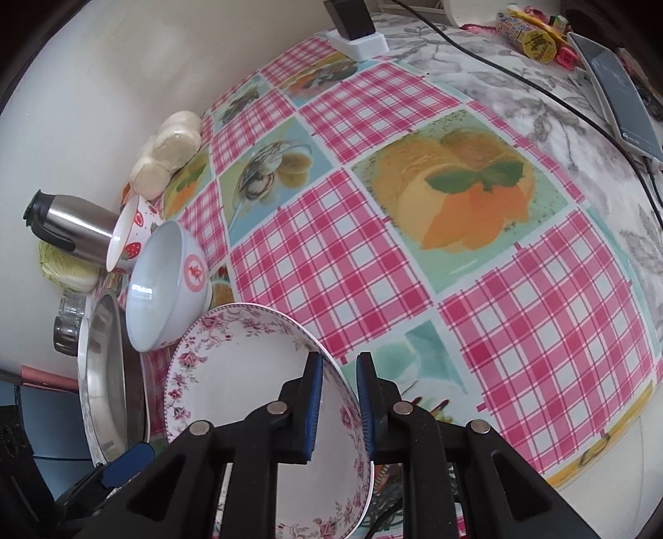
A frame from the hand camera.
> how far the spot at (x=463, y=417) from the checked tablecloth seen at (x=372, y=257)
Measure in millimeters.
Approx. 107 mm
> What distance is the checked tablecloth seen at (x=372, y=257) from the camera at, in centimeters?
Approx. 15.4 cm
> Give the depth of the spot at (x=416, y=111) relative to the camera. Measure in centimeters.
Approx. 16.7 cm
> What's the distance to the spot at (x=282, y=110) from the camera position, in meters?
Approx. 0.241 m
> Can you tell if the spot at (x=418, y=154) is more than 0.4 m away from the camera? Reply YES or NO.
NO
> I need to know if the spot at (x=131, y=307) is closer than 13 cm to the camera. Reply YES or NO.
NO
